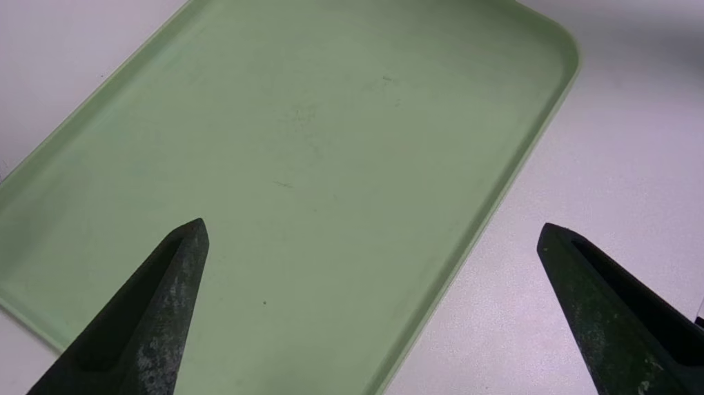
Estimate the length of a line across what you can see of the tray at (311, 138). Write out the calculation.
Actual size ≈ 27.1 cm
Edges: (109, 78), (447, 287)
Size in the image = √((447 − 109)² + (287 − 78)²) = 397 px
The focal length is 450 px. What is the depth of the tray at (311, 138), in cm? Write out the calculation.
Depth = focal length × actual size / size in the image = 450 × 27.1 / 397 = 30.7 cm
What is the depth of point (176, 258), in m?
0.102
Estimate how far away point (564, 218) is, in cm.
29.4
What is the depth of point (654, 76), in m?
0.330
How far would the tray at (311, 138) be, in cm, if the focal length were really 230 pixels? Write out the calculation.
Depth = focal length × actual size / size in the image = 230 × 27.1 / 397 = 15.7 cm
